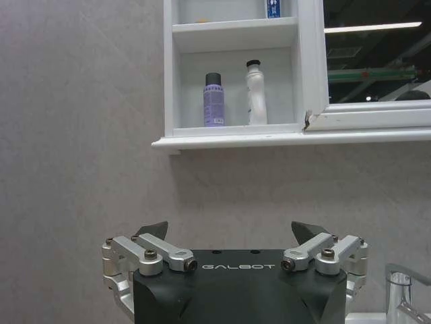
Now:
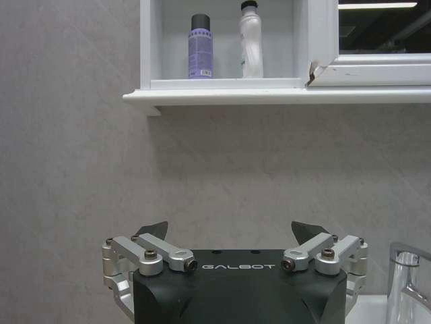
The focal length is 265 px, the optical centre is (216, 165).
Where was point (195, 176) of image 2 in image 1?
[211, 206]
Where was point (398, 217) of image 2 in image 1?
[394, 240]
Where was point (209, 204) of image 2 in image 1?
[223, 230]
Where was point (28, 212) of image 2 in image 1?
[68, 238]
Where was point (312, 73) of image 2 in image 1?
[307, 120]
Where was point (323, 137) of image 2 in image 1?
[322, 170]
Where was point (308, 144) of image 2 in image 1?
[309, 176]
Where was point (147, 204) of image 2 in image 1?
[169, 231]
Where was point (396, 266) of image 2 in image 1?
[391, 285]
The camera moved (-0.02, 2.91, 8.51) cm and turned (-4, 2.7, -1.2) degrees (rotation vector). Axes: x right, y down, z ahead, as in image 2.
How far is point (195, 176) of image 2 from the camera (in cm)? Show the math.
Match in image 1: (211, 206)
Lens distortion: small
With the camera's turn undone = (211, 206) rotated by (4, -2.7, 1.2) degrees = (198, 187)
Shift in y = 187 - 176 = 11 px
Pixels from centre = 187 - 165 = 22 px
Depth = (focal length * move down - pixels from centre * move ahead) / shift = (265 * 2.91 - 22 * 8.51) / 11 = (771.15 - 187.22) / 11 = 583.93 / 11 = 53.1 cm
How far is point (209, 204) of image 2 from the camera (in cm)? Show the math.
Match in image 1: (223, 230)
Lens distortion: small
With the camera's turn undone = (223, 230) rotated by (4, -2.7, 1.2) degrees = (209, 211)
Shift in y = 211 - 204 = 7 px, too small to triangulate
Estimated depth ~ 54.1 cm
